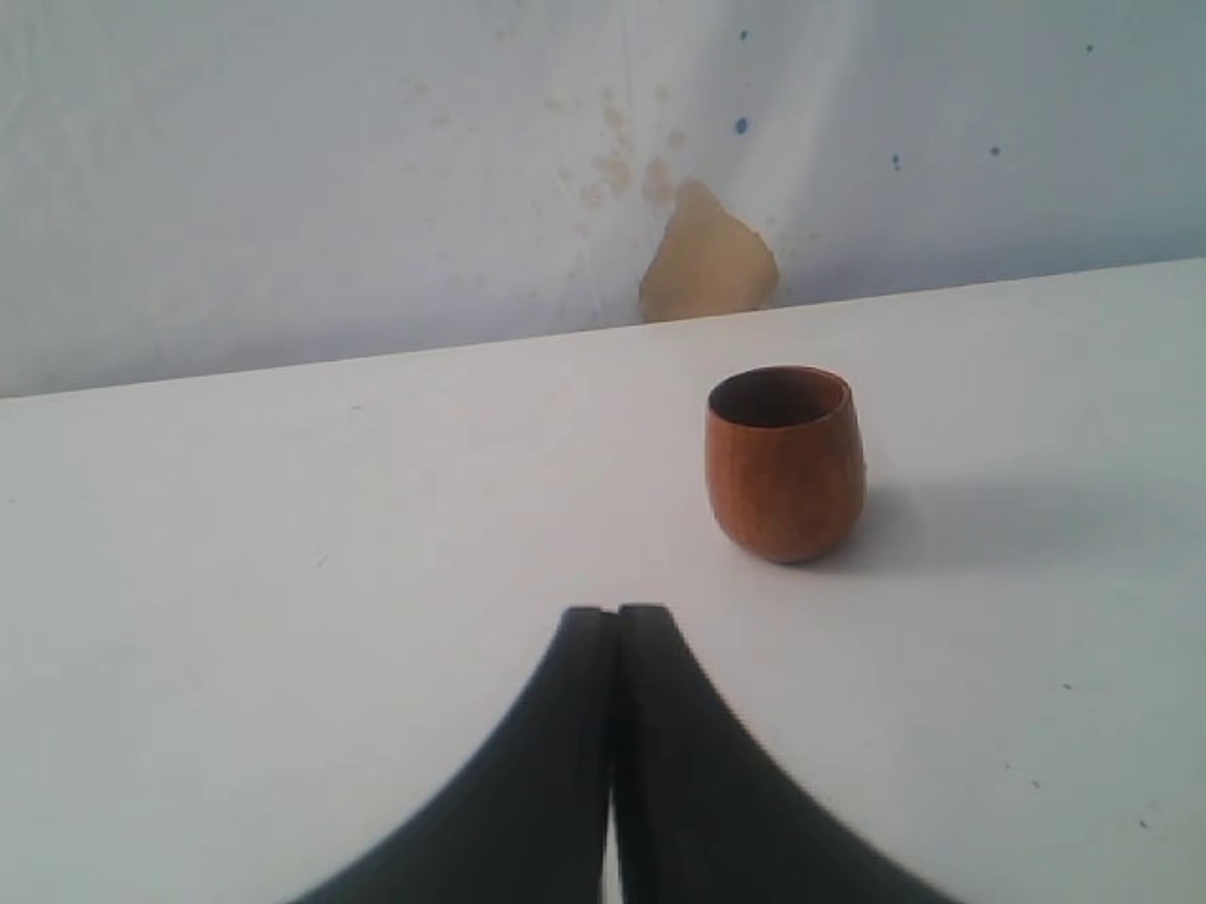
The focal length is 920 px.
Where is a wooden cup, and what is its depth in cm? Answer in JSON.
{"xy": [786, 462], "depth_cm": 40.1}
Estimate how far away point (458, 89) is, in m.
0.703
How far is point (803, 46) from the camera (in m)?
0.679
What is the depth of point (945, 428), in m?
0.530
